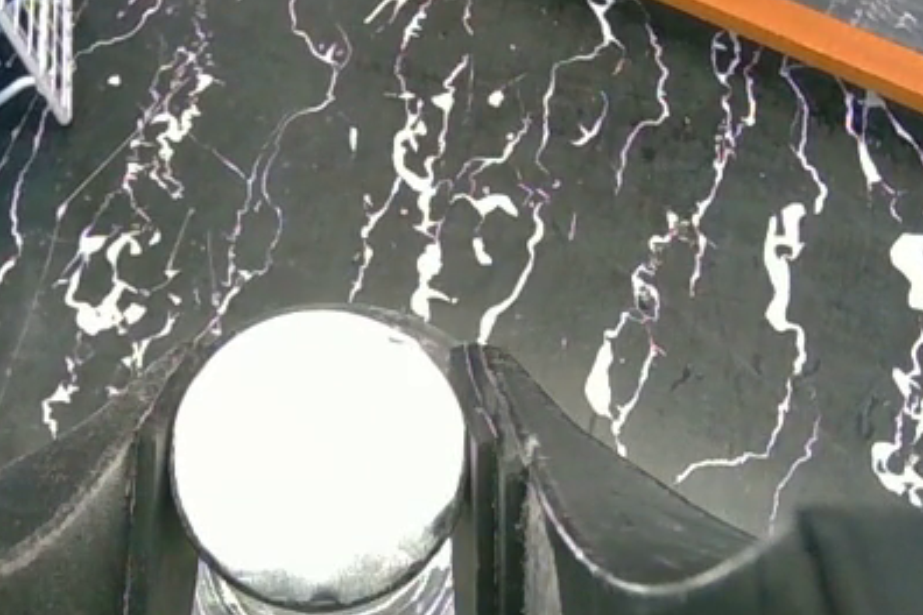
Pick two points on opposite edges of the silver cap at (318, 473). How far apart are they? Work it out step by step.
Real size ≈ 3.5 cm
Edges: (318, 310), (318, 609)
Size in the image = 609 − 310 = 299 px
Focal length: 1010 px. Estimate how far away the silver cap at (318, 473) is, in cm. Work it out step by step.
Distance from the camera = focal length × real size ÷ size in the image = 1010 × 3.5 ÷ 299 = 11.8 cm
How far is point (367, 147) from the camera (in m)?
0.398
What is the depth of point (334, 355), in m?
0.122
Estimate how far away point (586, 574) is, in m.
0.064
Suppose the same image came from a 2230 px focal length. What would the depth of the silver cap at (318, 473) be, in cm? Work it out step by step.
Distance from the camera = focal length × real size ÷ size in the image = 2230 × 3.5 ÷ 299 = 26.1 cm
